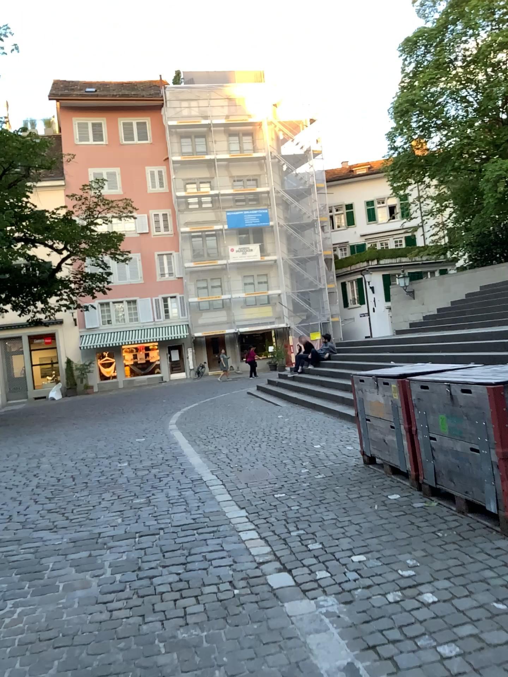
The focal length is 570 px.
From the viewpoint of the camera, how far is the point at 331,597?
2.95 m

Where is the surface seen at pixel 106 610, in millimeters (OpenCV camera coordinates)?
(-789, 1503, 3035)

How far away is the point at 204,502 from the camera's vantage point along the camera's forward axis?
4.83 metres

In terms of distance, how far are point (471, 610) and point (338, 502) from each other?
1.87m

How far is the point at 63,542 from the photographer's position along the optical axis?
4172 mm

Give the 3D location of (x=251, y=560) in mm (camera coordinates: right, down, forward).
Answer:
(-9, 1436, 3535)

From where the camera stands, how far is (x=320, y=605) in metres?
2.89

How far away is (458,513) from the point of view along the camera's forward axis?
12.8 feet

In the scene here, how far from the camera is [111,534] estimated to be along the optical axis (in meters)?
4.24

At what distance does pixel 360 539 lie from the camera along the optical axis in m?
3.69

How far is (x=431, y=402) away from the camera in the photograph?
427 centimetres

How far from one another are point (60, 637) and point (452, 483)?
2.75m

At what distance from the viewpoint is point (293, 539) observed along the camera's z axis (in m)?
3.82

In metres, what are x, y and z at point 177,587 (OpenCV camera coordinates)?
(-0.43, 1.47, 3.25)
